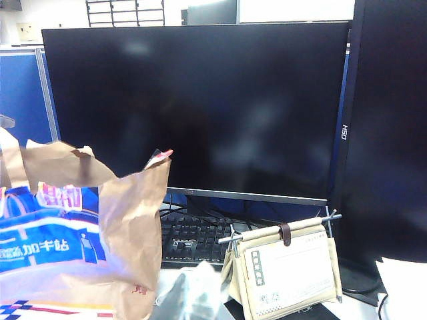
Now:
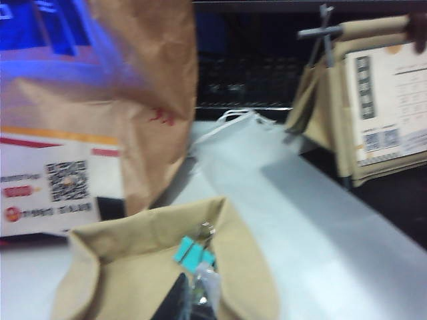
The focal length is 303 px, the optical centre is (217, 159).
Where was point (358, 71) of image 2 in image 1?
[253, 258]
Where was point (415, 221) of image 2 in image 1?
out of view
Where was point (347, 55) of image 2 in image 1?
[246, 250]
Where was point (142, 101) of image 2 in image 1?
[129, 281]
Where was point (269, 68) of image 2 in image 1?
[214, 228]
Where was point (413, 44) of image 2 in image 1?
[283, 241]
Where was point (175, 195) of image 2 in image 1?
out of view
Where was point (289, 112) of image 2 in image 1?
[223, 267]
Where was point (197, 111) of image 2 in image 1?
[162, 263]
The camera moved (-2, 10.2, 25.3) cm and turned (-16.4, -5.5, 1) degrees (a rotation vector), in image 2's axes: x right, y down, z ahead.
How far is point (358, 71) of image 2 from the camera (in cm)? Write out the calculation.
Same point in image 1: (253, 258)
Lens distortion: small
With the camera's turn undone = (253, 258) rotated by (16.4, 5.5, -1) degrees = (282, 168)
Shift in y = 168 - 71 = 97 px
Pixels from centre = 168 - 159 = 9 px
Depth = (focal length · move down - pixels from centre · move ahead) / shift = (303 · 10.2 - 9 · 25.3) / 97 = (3090.6 - 227.7) / 97 = 2862.9 / 97 = 29.5 cm
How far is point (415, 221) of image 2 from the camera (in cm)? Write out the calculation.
Same point in image 1: out of view, so can't triangulate
Estimated depth ≈ 27.6 cm
